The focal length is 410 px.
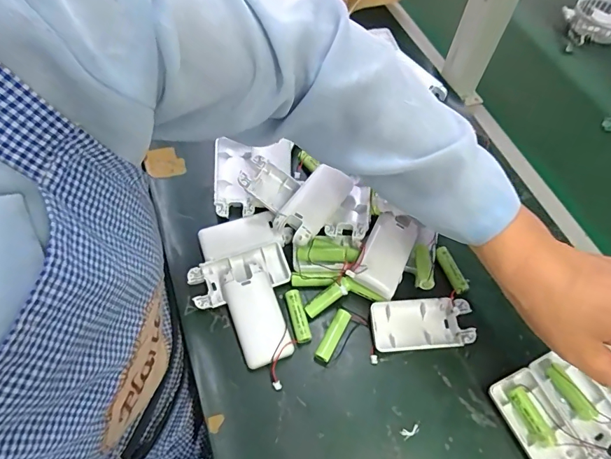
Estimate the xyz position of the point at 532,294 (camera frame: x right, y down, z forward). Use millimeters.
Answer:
(150, 43, 271)

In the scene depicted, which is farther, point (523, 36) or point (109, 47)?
point (523, 36)

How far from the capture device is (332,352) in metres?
0.371

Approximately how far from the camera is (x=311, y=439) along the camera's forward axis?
347mm

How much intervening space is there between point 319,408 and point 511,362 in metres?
0.183

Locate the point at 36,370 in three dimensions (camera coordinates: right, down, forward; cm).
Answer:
(-14.2, 7.4, 21.9)

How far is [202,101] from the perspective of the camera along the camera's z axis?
0.886 feet

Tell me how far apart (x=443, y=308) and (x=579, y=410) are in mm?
138

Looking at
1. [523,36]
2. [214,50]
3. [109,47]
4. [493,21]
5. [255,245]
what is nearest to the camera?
[109,47]

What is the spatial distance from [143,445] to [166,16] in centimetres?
34.3

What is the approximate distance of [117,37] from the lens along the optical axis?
20.8 cm

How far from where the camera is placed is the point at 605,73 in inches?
23.53

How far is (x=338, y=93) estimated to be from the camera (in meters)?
0.290

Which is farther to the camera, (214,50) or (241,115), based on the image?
(241,115)

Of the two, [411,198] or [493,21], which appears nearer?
[411,198]

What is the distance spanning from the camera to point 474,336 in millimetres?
378

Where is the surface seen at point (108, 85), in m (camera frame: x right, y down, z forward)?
(-0.100, -0.073, 0.211)

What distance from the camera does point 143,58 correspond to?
220mm

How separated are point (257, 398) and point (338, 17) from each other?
1.022ft

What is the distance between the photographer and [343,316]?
38.3 cm

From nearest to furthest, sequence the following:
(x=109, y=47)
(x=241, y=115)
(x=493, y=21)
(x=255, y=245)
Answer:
1. (x=109, y=47)
2. (x=241, y=115)
3. (x=255, y=245)
4. (x=493, y=21)

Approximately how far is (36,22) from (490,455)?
1.375 ft

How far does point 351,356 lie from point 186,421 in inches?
7.25
